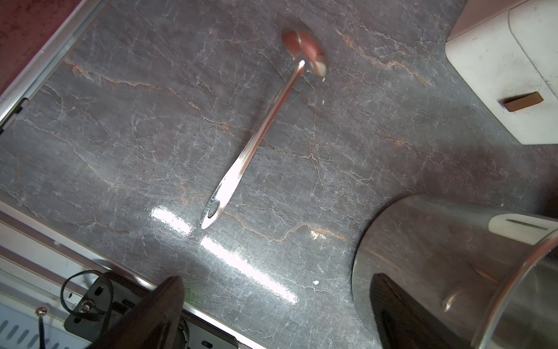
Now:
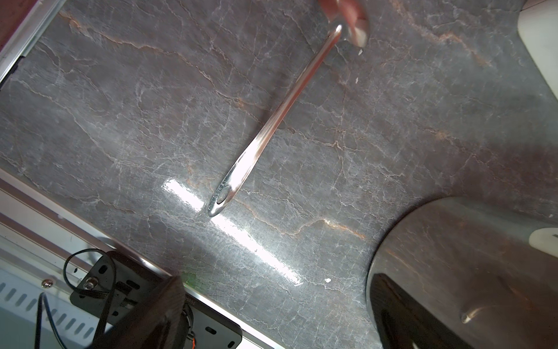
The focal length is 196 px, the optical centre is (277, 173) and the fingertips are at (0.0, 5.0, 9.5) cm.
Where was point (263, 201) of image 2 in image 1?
[251, 212]
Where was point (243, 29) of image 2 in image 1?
[224, 66]
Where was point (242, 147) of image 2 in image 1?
[229, 165]
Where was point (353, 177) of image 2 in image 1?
[329, 184]
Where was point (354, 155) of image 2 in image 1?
[328, 164]
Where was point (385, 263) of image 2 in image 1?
[367, 262]
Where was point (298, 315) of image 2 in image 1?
[291, 321]
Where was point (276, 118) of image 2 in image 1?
[257, 137]
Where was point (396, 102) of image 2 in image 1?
[358, 118]
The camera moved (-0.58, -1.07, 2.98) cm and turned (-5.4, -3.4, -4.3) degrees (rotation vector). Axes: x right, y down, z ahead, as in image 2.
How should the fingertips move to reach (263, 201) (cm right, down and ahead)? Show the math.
In image 1: (251, 212)
Lens distortion: small, but non-square pixels can throw off triangulation
Estimated depth: about 24.3 cm
Right of the camera: about -1.7 cm
Down from the camera: about 3.3 cm
From the fingertips = (right, down, depth) - fingertips = (-1.7, 3.3, 24.3) - (0.0, 5.0, 9.5) = (-1.7, -1.7, 14.8) cm
Would closing now pinch that exact spot? no
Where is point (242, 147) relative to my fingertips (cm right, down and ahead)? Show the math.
In image 1: (229, 165)
Lens distortion: small
With the camera's turn undone = (229, 165) rotated by (5.4, 3.4, 4.3) degrees = (242, 143)
Disparity in y = 143 - 147 = -4 px, too small to triangulate
Estimated depth: about 22.7 cm
Right of the camera: about -4.0 cm
Down from the camera: about -2.7 cm
From the fingertips = (right, down, depth) - fingertips = (-4.0, -2.7, 22.7) - (0.0, 5.0, 9.5) = (-4.0, -7.7, 13.2) cm
Would closing now pinch that exact spot? no
